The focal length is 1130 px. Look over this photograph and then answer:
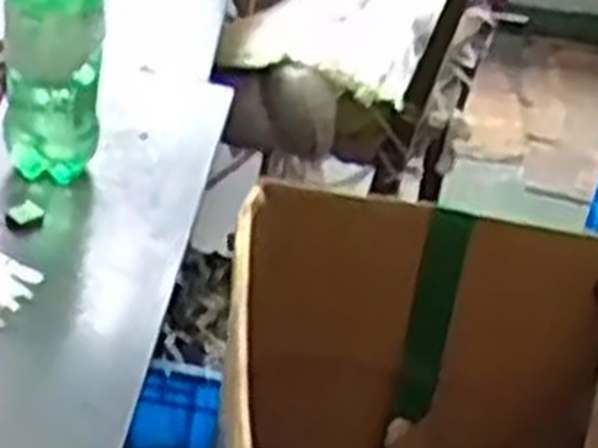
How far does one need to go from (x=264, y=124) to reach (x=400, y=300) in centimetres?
55.5

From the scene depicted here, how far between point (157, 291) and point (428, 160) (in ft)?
3.45

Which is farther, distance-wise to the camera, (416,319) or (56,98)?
(416,319)

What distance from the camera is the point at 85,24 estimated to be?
3.931ft

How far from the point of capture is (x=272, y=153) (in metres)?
1.97

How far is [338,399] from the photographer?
4.492 ft

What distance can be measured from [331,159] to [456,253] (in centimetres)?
67.9

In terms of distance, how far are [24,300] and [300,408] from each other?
0.44 meters

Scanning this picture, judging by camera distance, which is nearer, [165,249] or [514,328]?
[165,249]

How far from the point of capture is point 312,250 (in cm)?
137.6

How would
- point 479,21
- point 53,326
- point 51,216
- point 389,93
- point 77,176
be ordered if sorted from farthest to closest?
1. point 479,21
2. point 389,93
3. point 77,176
4. point 51,216
5. point 53,326

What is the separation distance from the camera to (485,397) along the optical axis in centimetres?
144.7

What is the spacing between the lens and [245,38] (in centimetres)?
208.1

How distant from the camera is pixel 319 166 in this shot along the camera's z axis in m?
2.02

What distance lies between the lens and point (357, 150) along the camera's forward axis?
1923 millimetres

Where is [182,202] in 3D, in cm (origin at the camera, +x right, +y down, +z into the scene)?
(-13.0, -2.4, 126.2)

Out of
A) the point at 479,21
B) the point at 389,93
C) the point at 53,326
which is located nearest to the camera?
the point at 53,326

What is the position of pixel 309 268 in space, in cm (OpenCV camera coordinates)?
(1.2, 5.5, 140.4)

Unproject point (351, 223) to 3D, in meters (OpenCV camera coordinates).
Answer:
(0.060, -0.001, 1.315)

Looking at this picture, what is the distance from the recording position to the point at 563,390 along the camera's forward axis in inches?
56.26

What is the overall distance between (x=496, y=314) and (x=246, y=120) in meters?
0.66

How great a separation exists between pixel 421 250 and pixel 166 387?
397mm

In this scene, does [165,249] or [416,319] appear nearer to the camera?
[165,249]
